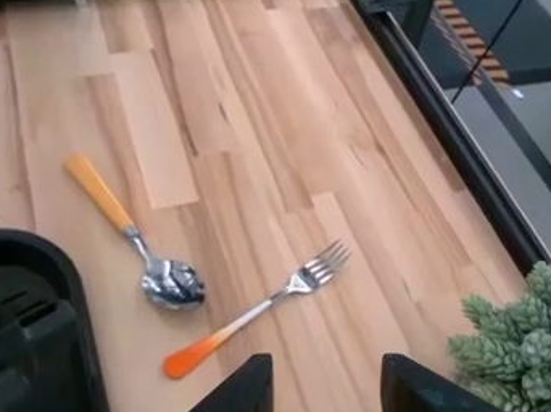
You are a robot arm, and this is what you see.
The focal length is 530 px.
If some code reports x(the spoon at [150, 255]) > x(the fork at [265, 309]) for this photo, which way across the image, left or right, does its x-axis run?
left

To grab the spoon at [150, 255], should the operator jog the gripper to the left or right, as seen in the camera image?
left

